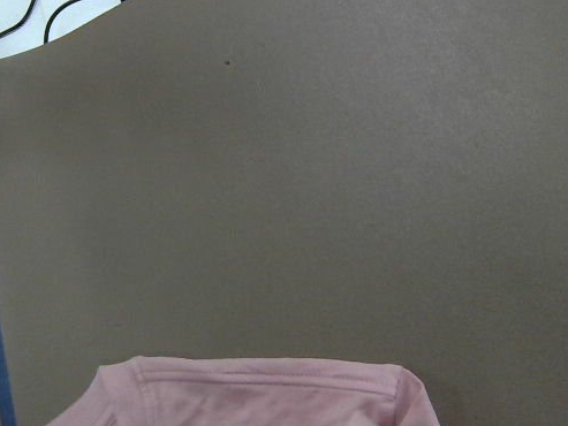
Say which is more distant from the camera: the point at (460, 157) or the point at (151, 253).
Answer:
the point at (151, 253)
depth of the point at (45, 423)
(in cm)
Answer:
29.0cm
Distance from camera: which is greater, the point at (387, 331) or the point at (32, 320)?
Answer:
the point at (32, 320)
